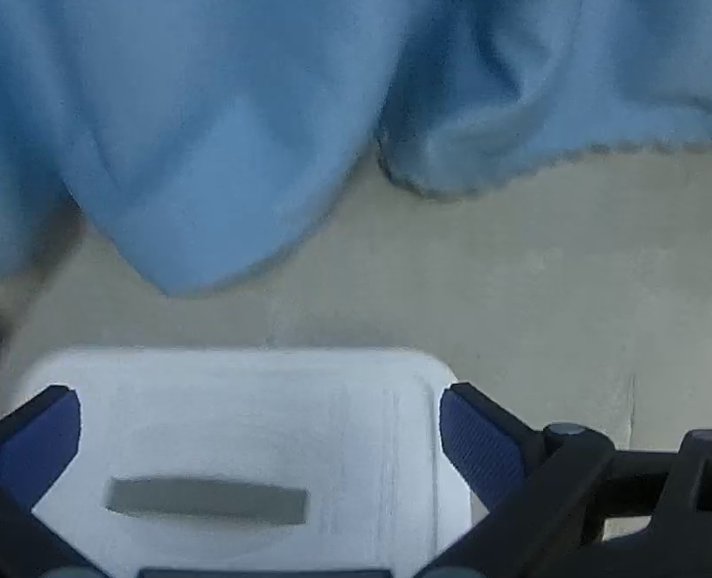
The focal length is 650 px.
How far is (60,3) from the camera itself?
480mm

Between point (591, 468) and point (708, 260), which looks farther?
point (708, 260)

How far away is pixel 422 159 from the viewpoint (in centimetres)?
56.4

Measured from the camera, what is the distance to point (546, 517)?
0.242ft

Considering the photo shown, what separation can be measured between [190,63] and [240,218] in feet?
0.439

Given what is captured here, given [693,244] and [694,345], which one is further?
[693,244]

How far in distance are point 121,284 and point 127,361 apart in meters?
0.094

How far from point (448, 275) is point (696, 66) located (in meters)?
0.343

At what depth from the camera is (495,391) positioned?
17.21 inches

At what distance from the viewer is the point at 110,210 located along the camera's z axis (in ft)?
1.857

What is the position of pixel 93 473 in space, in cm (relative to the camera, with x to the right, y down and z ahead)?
(-17.5, 12.9, 40.6)

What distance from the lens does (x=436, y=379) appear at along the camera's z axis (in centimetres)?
44.5

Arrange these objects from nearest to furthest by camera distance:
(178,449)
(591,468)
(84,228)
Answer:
(591,468)
(178,449)
(84,228)

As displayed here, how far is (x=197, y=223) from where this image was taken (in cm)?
52.4

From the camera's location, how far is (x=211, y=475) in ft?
1.322

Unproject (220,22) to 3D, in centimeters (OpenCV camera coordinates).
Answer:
(-10.1, -20.7, 46.7)

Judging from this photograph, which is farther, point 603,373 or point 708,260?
point 708,260

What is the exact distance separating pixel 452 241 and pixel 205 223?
8.09 inches

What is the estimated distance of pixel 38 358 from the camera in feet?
1.600

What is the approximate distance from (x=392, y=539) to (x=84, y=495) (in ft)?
0.666

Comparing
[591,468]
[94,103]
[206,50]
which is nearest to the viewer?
[591,468]

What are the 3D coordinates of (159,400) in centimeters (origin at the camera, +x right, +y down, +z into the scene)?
(-13.9, 8.2, 44.9)

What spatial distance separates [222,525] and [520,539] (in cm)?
34.2
